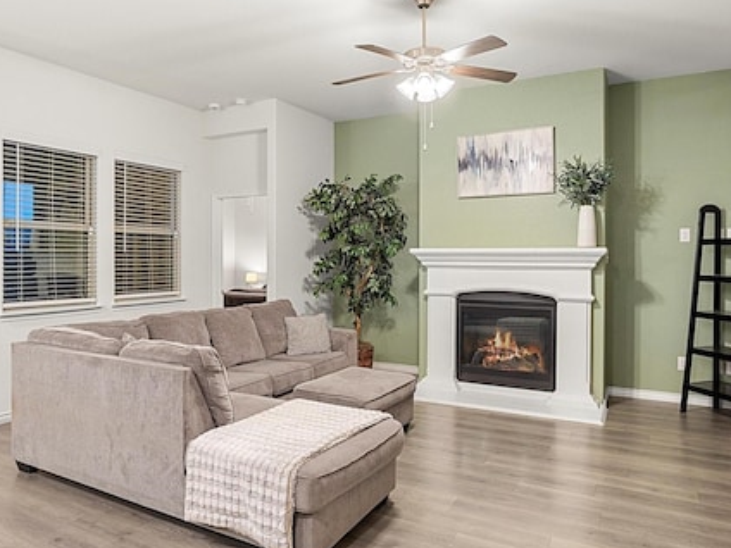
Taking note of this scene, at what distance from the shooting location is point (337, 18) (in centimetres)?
370

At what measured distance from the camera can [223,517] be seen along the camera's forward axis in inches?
94.6

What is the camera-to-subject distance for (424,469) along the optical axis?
350 cm

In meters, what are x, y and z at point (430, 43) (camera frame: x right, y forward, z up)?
(0.48, 4.21, 1.72)

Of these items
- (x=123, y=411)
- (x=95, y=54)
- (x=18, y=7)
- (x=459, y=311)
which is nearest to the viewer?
(x=123, y=411)

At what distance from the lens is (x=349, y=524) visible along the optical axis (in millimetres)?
2535

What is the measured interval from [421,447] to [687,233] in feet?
9.96

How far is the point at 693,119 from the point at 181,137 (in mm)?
4861

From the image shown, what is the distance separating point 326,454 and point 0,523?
169cm

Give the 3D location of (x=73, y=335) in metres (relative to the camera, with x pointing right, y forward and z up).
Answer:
(-1.65, 3.14, -0.34)

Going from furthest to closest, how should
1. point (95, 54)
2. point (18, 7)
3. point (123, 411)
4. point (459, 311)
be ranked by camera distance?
point (459, 311) → point (95, 54) → point (18, 7) → point (123, 411)

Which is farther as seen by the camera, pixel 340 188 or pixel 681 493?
pixel 340 188

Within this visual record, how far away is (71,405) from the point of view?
2997mm

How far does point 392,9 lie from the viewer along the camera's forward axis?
11.7ft

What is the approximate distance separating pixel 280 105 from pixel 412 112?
1.46 m

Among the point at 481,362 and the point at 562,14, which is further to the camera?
the point at 481,362

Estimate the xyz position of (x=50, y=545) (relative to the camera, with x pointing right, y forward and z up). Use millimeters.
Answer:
(-1416, 2512, -1220)

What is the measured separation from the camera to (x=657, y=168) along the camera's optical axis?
5059mm

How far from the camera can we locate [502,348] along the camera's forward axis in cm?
505

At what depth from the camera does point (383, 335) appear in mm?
6494

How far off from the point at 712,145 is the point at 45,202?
5664 millimetres

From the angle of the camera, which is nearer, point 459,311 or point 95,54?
point 95,54

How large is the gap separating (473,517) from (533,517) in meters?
0.30
